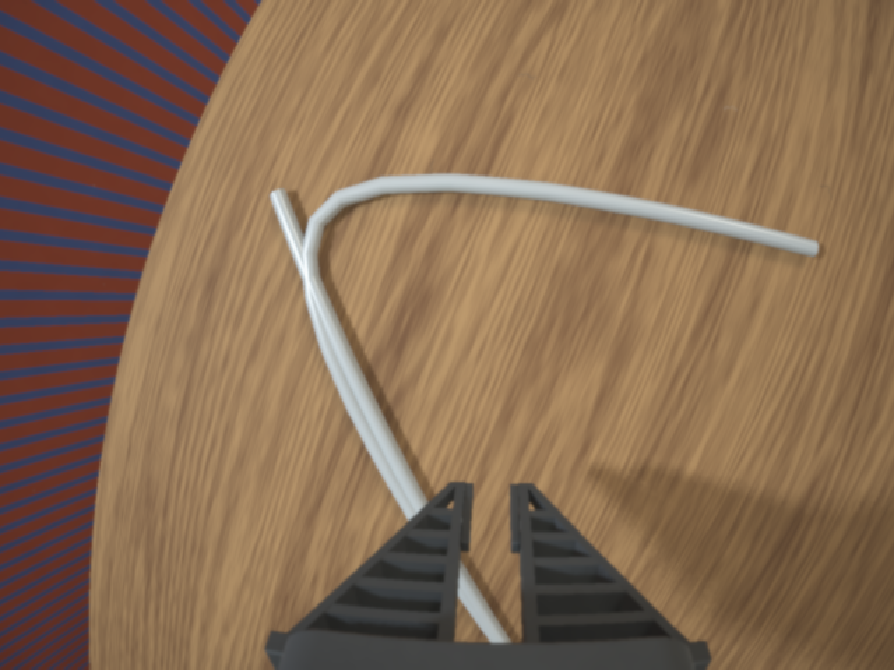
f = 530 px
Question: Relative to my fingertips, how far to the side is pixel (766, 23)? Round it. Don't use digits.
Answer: Twelve centimetres to the right.

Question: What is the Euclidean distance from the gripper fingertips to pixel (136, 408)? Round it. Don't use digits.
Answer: Eighteen centimetres.

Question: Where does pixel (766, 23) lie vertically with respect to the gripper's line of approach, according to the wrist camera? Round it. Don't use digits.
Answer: Sixteen centimetres up.

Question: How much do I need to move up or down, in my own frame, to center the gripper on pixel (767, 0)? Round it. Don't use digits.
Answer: Seventeen centimetres up.

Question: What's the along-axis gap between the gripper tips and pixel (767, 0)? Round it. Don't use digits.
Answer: Ten centimetres.

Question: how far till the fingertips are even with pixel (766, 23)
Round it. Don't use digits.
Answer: Ten centimetres.

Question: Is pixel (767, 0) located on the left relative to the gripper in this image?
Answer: No.

